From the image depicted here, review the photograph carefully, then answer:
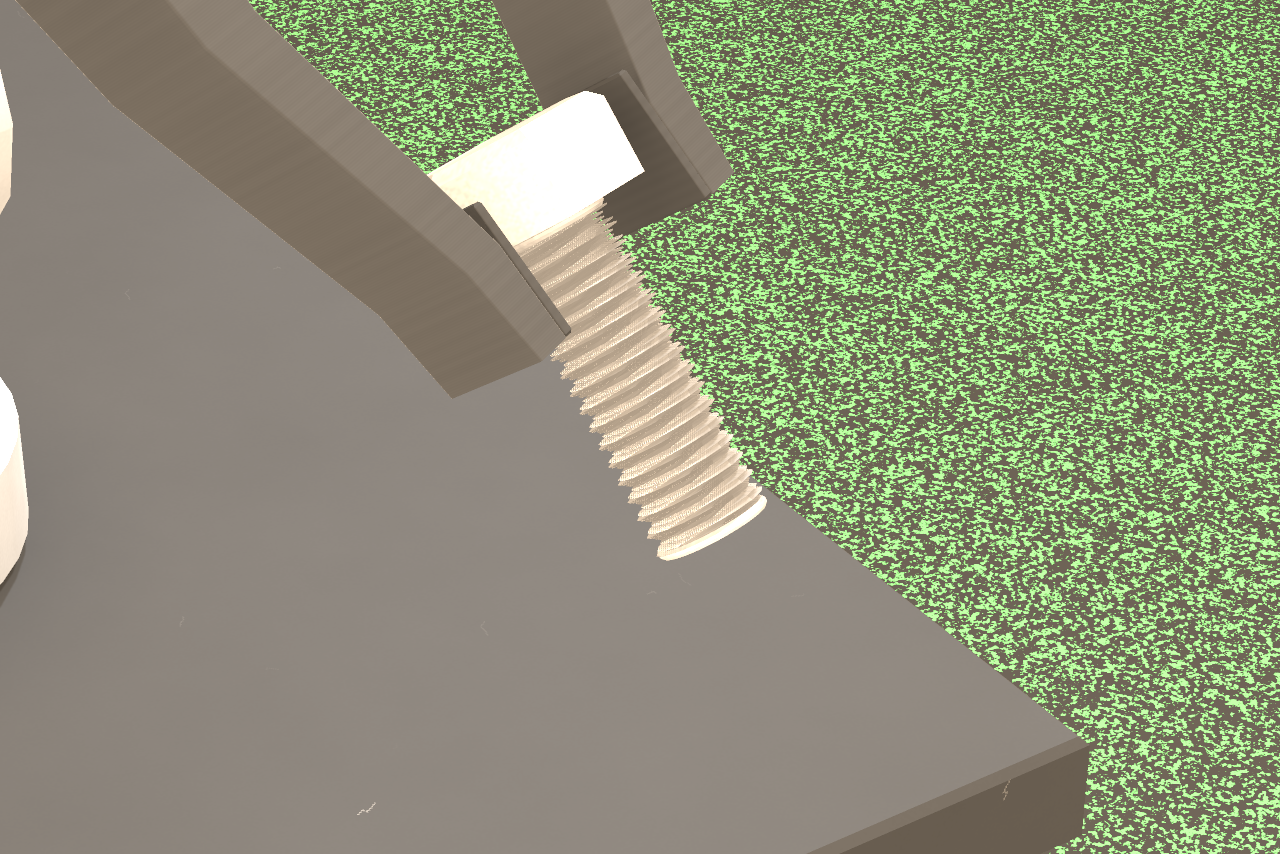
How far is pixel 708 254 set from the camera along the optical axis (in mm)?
2801

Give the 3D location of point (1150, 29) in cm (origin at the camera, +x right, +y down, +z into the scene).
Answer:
(46.6, -36.3, 315.7)

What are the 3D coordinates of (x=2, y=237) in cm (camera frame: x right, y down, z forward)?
(-17.9, -5.3, 97.1)

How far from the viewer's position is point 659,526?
1.782ft

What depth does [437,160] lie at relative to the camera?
2.937 meters

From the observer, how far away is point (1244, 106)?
3.026 metres

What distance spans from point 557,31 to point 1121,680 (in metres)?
1.807

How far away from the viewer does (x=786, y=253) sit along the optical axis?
2.803 metres

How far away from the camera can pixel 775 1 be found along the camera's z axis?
320.5 cm

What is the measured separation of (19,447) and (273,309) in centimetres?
12.4

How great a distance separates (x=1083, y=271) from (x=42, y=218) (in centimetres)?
187.5

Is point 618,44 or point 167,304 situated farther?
point 167,304

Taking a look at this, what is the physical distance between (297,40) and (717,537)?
264.3 centimetres

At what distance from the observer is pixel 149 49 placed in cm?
49.5

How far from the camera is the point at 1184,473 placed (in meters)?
2.527

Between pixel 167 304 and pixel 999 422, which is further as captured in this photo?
pixel 999 422

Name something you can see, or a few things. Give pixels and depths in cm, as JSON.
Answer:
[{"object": "bolt", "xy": [609, 318], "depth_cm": 53.5}]

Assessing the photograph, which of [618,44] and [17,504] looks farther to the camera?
[17,504]
